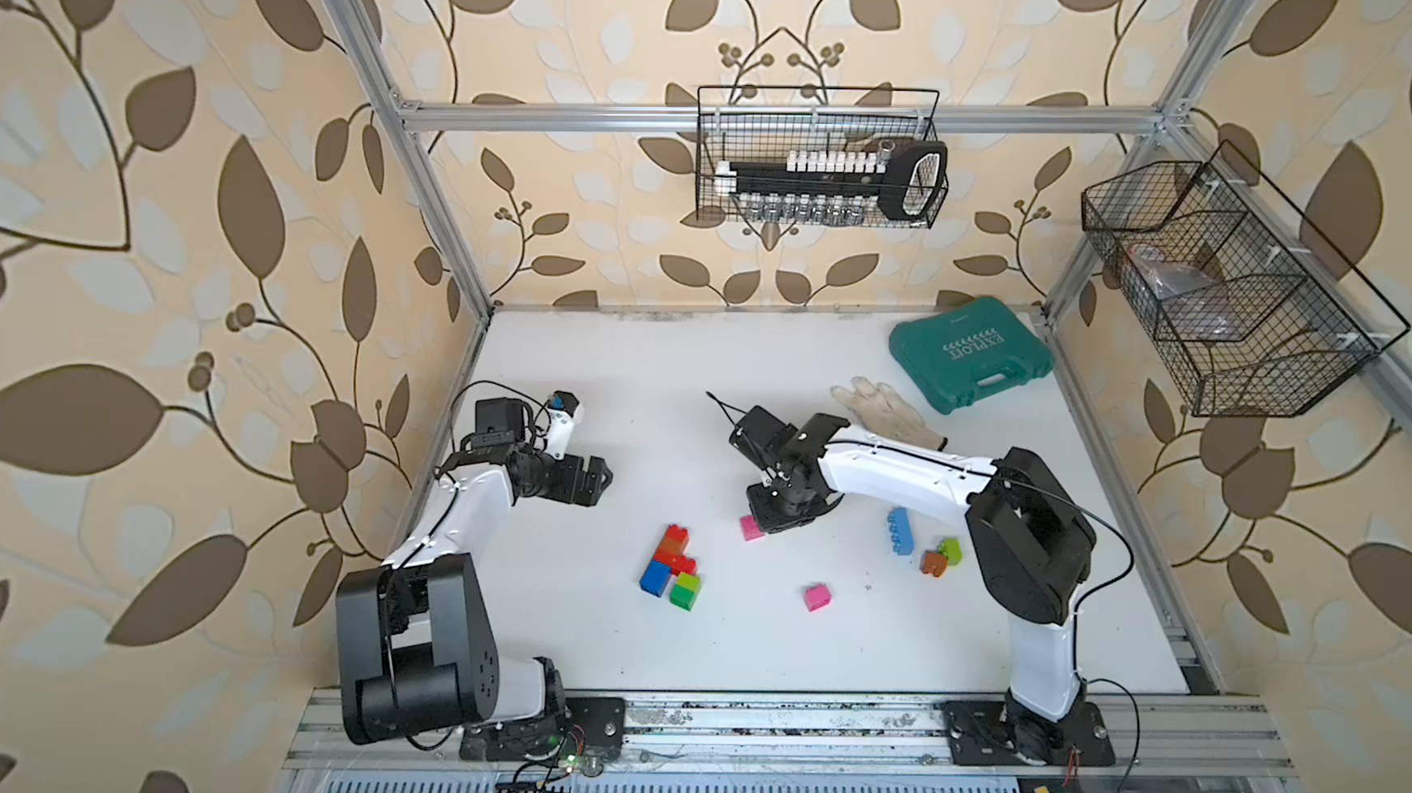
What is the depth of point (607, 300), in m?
1.251
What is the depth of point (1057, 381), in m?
1.115
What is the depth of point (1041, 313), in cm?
124.3
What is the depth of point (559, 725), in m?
0.690
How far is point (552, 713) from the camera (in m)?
0.677
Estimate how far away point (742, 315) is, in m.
1.258
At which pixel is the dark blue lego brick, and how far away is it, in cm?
(656, 578), 87.9 cm
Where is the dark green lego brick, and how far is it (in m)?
(682, 596), 0.845 m
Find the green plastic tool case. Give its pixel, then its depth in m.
(957, 352), 1.090 m
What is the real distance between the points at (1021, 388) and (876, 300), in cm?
32.9
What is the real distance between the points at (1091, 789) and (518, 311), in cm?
119.6
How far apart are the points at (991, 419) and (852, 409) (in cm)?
24.8
